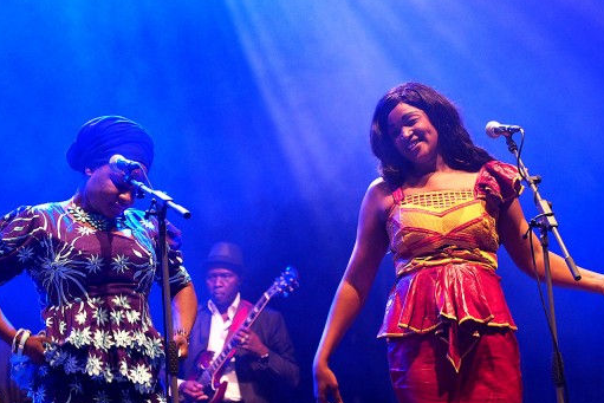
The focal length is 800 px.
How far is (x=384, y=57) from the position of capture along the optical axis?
7.15 meters

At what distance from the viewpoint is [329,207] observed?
7407mm

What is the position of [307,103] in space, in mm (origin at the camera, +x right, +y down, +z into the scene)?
(54, -897, 7302)

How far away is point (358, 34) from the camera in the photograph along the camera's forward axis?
7149 mm

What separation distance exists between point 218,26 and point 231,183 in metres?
1.43

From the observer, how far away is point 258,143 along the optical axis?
7.37 metres

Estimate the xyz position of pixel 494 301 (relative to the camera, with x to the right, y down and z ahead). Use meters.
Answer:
(0.67, 0.35, 2.80)

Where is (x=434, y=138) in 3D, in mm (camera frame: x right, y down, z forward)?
(526, -249, 3176)

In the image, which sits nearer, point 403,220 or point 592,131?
point 403,220

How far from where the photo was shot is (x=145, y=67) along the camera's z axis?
7153mm

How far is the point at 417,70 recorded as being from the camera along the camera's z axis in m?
7.08

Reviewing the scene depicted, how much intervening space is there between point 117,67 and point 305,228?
2.23m

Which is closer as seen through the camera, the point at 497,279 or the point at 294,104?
the point at 497,279

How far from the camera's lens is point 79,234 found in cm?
303

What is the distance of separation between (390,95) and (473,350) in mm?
1116

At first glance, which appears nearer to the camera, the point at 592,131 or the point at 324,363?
the point at 324,363

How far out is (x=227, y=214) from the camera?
24.5 ft

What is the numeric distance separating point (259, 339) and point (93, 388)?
380 cm

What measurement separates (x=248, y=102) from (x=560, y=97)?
2749 mm

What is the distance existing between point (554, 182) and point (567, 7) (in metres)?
1.49

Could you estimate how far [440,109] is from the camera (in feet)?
10.7
